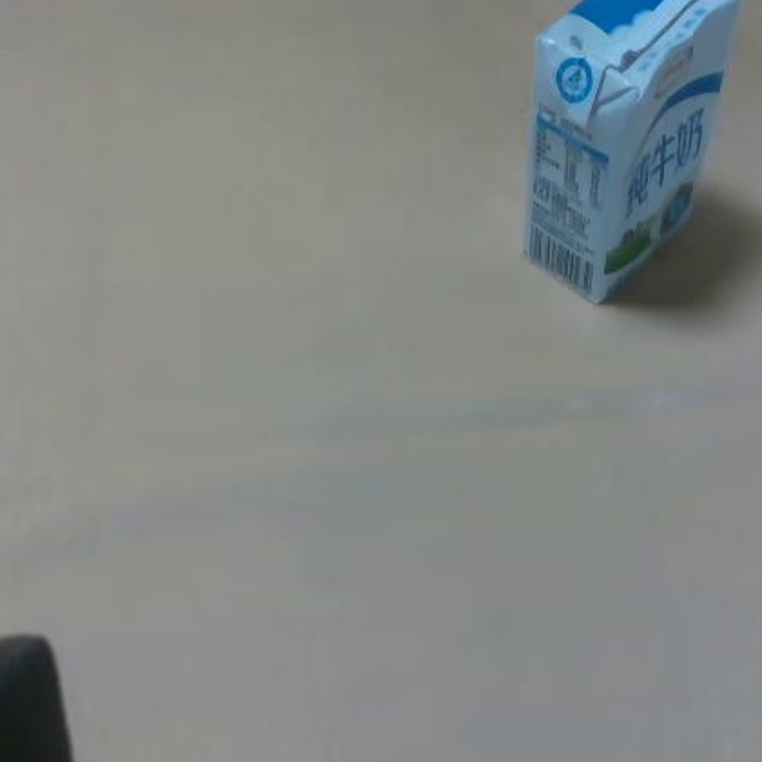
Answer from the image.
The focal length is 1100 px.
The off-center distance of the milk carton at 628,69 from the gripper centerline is 4.9 centimeters right.
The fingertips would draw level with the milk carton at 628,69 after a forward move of 27.2 centimeters.
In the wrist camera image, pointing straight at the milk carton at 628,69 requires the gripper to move up.
